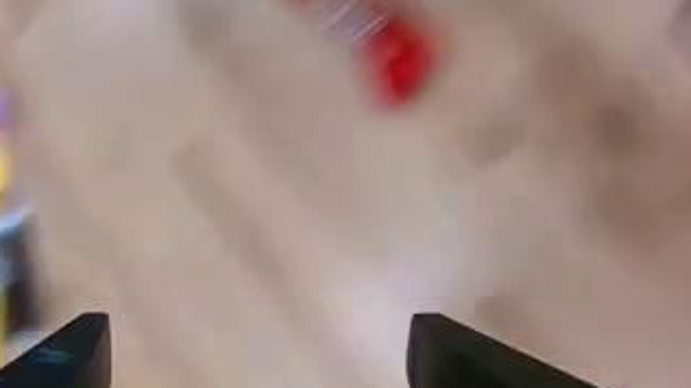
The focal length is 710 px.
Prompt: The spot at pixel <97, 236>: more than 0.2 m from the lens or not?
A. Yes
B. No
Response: A

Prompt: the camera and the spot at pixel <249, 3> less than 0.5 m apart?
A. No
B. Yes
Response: B

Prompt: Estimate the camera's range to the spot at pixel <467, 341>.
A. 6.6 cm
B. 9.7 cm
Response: B

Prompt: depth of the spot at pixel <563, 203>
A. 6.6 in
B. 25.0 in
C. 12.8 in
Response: C

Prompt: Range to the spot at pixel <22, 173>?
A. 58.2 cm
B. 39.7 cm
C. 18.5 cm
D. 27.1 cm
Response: B

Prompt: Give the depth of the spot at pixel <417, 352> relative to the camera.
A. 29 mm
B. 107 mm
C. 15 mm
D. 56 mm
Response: B

